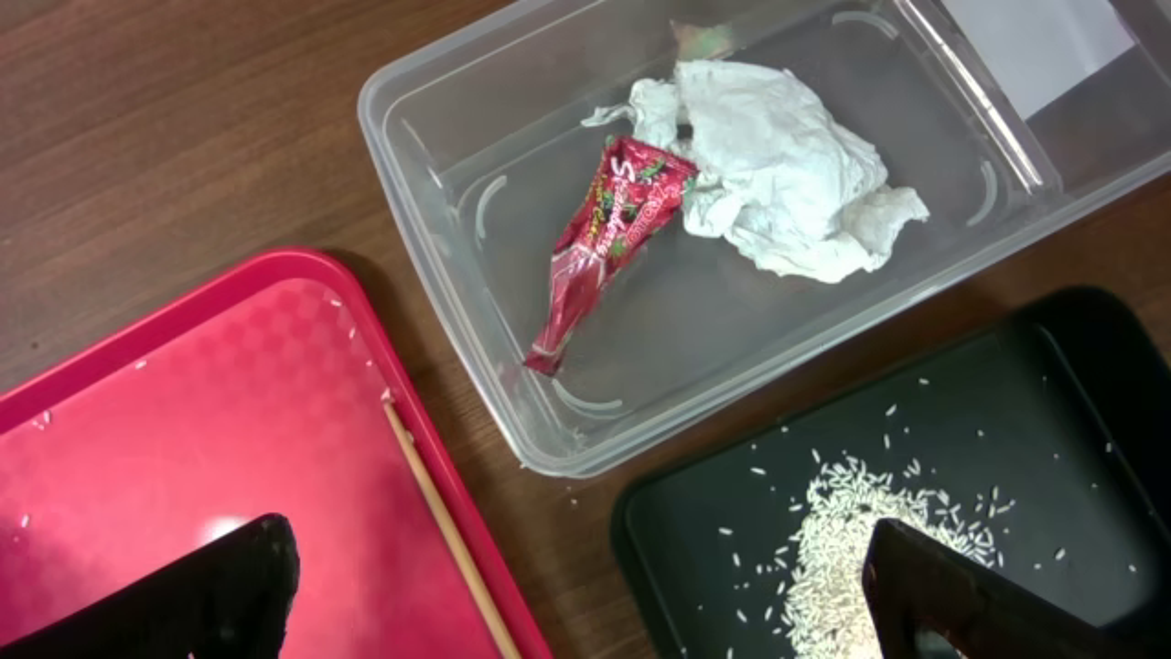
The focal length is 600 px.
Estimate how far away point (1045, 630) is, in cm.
6.1
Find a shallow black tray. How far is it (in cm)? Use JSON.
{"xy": [1043, 403], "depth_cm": 31.0}
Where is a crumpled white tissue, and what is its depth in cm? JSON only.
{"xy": [778, 167], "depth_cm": 27.6}
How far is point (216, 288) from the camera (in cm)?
32.6
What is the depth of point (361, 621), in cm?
30.3
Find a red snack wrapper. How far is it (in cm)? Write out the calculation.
Location: (613, 240)
Edge pixels: (543, 374), (657, 147)
Size in the image = sqrt((657 - 543)^2 + (374 - 147)^2) = 254 px
Actual size ≈ 13.5 cm
Depth = focal length * actual size / size in the image = 600 * 13.5 / 254 = 31.9 cm
